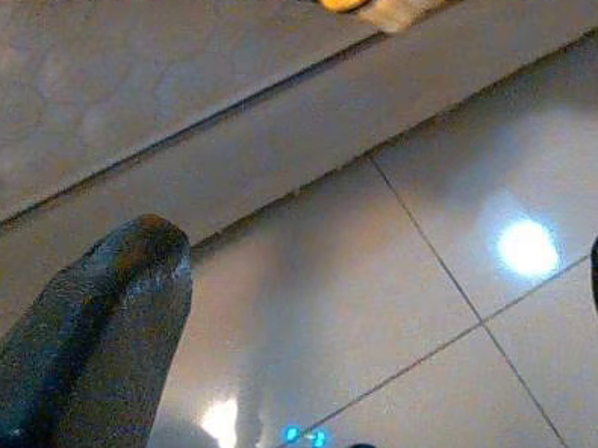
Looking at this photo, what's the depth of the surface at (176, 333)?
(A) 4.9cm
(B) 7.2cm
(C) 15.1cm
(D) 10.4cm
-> (D) 10.4cm
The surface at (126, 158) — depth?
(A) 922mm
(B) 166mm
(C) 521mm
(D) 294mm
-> (C) 521mm
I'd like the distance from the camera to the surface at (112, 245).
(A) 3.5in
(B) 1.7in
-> (A) 3.5in
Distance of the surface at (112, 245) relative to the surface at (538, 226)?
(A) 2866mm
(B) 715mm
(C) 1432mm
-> (B) 715mm
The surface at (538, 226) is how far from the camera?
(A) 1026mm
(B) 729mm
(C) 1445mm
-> (B) 729mm
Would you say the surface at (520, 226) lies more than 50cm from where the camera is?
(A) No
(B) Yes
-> (B) Yes
